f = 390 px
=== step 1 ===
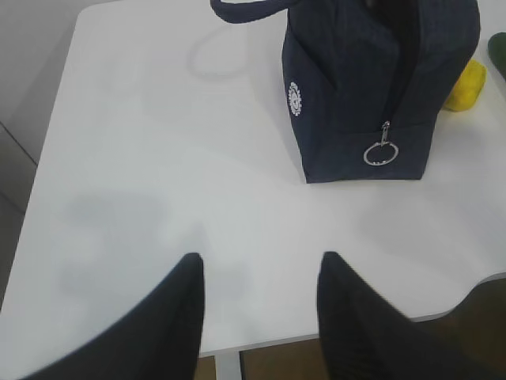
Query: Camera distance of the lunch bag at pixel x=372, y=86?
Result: 0.305 m
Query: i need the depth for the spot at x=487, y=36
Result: 0.524 m
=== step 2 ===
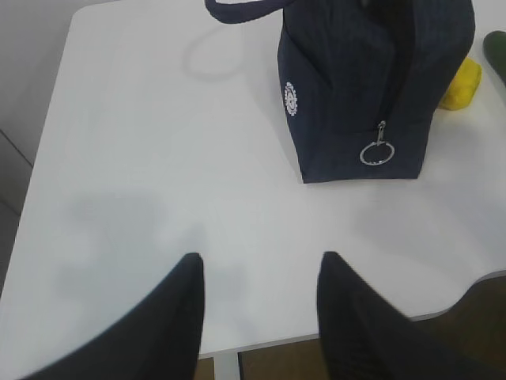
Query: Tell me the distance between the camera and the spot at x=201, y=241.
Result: 0.383 m
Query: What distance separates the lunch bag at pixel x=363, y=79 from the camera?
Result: 0.301 m
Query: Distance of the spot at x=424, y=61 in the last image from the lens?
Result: 0.286 m
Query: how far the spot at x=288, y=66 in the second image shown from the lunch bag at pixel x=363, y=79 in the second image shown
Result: 0.112 m
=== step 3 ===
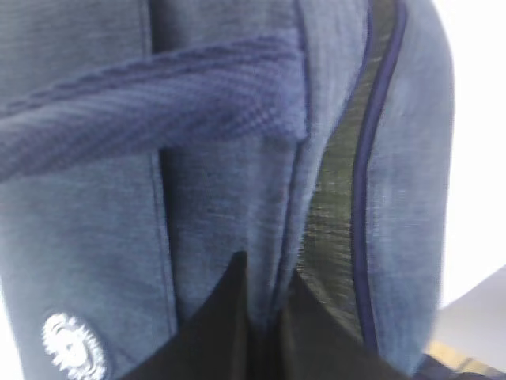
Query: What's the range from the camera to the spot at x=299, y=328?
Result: 0.077 m
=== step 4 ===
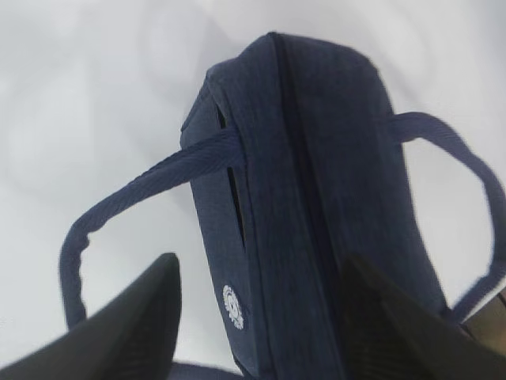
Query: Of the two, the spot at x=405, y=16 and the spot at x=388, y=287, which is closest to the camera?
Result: the spot at x=388, y=287
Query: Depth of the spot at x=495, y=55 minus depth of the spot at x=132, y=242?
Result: 0.062 m
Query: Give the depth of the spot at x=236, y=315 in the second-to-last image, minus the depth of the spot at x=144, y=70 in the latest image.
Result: -0.270 m
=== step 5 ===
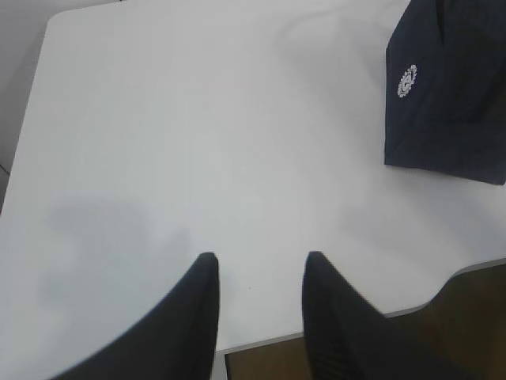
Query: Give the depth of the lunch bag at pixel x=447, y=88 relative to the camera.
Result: 0.324 m
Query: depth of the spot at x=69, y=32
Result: 0.648 m
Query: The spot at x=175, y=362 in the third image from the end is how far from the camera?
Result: 0.066 m
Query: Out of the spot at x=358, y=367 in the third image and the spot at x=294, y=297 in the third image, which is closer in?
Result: the spot at x=358, y=367 in the third image
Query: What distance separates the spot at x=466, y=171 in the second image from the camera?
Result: 0.403 m
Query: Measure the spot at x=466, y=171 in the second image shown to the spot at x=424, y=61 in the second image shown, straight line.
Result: 0.169 m
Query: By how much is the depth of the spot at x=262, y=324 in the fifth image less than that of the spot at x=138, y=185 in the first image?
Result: 0.100 m
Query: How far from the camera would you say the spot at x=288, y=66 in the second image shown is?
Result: 0.395 m
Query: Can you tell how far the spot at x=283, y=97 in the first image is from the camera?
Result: 0.496 m
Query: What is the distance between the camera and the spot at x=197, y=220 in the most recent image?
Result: 0.401 m
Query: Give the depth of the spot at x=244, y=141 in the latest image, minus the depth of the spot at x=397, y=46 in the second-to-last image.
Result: 0.079 m
